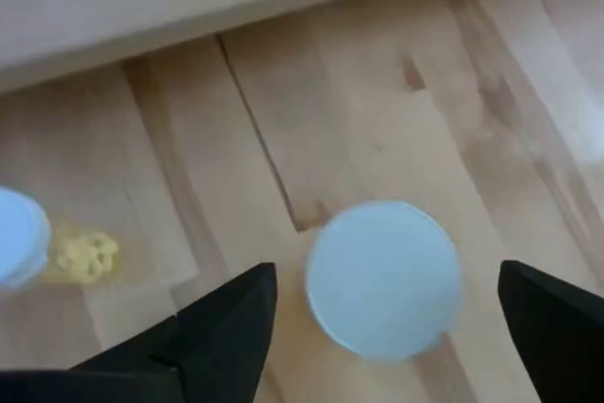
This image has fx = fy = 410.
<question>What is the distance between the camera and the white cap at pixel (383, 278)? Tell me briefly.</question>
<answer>The white cap at pixel (383, 278) lies at roughly 114 millimetres from the camera.</answer>
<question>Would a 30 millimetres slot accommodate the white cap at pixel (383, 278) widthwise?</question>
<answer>Nope.</answer>
